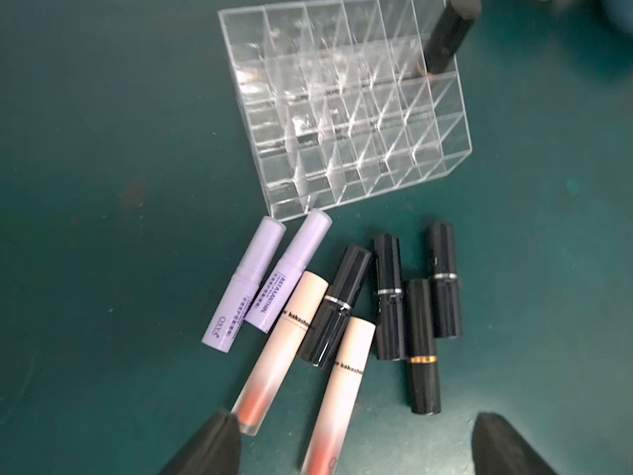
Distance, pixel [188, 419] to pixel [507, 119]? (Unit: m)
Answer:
0.317
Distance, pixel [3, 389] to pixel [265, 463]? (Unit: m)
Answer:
0.143
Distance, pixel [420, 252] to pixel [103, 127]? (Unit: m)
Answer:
0.229
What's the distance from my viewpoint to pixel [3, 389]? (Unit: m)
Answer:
0.206
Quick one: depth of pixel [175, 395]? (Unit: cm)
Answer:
21.2
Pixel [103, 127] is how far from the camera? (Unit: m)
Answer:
0.247
